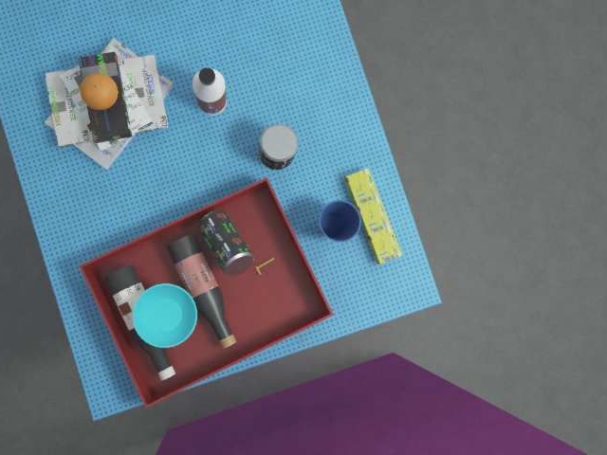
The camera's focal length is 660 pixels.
Operator: Tell me the distance between the camera and the can at (225,243). Use centimeters.
Robot: The z-distance from the camera to the can at (225,243) is 124 cm.
Operator: How far from the box at (373,216) is the bottle at (210,91)? Use centimeters.
Robot: The Euclidean distance from the bottle at (210,91) to the box at (373,216) measures 41 cm.
Operator: Which has the larger depth value, point (587,451) or point (277,212)?
Robot: Of point (587,451) and point (277,212), the more remote from the camera is point (587,451).
Operator: Which one is more in the foreground, point (354,19) or the box at (373,216)?
Robot: Weighing point (354,19) against the box at (373,216) for camera distance, the nearer is the box at (373,216).
Operator: When you look at this photo, can you tell me which of the two, point (335,282) or point (492,75), is positioned farther away from the camera that took it?
Robot: Between point (492,75) and point (335,282), the one that lies farther from the camera is point (492,75).
